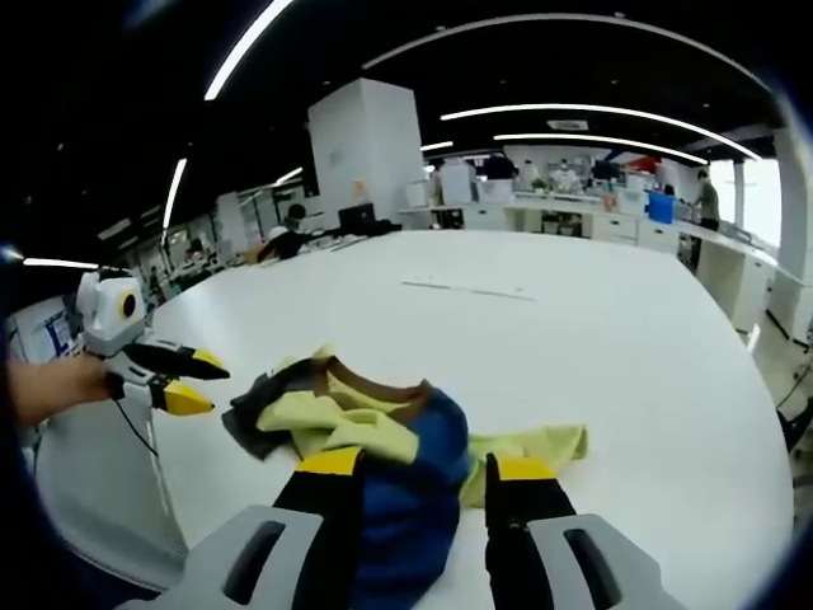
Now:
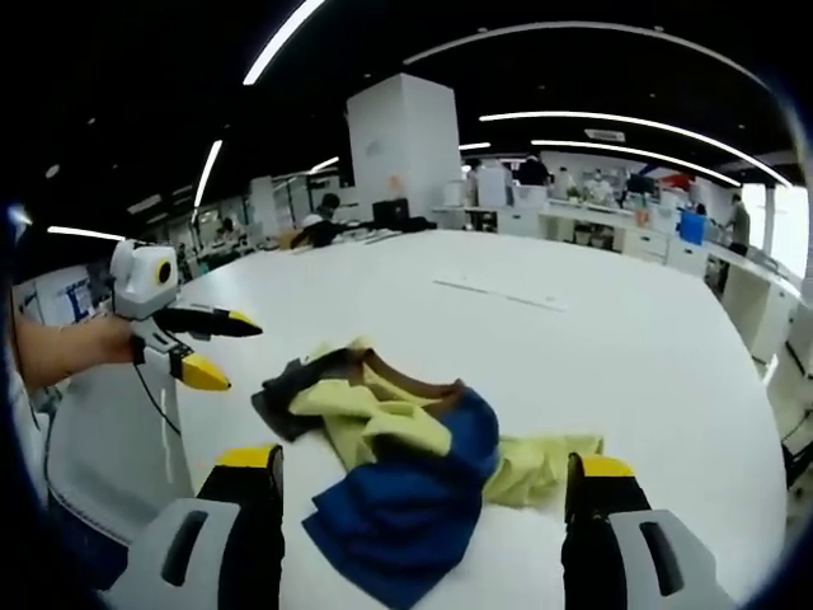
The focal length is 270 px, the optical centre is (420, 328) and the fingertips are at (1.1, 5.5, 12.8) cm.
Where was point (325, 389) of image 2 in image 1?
[290, 402]
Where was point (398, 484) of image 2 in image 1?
[371, 497]
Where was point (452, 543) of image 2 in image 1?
[432, 554]
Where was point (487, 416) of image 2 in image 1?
[455, 416]
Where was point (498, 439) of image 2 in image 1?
[468, 439]
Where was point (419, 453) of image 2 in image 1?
[385, 462]
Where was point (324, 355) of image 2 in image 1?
[287, 367]
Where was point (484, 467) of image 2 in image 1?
[454, 471]
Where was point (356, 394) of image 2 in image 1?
[320, 405]
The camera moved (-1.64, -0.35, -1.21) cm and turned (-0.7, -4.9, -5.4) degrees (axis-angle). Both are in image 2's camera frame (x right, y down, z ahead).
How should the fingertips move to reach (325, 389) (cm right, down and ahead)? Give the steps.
In image 1: (290, 402)
Lens distortion: too large to triangulate
Depth ≈ 27.3 cm
Right of the camera ≈ -10.1 cm
Down from the camera ≈ 6.6 cm
From the fingertips = (right, down, depth) − fingertips = (-10.1, 6.6, 27.3) − (1.1, 5.5, 12.8) = (-11.2, 1.1, 14.5) cm
Is that point where the fingertips would close? no
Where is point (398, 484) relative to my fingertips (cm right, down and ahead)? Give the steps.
In image 1: (371, 497)
Lens distortion: too large to triangulate
Depth ≈ 16.2 cm
Right of the camera ≈ -1.5 cm
Down from the camera ≈ 10.7 cm
From the fingertips = (right, down, depth) − fingertips = (-1.5, 10.7, 16.2) − (1.1, 5.5, 12.8) = (-2.6, 5.2, 3.4) cm
Is that point where the fingertips would close? no
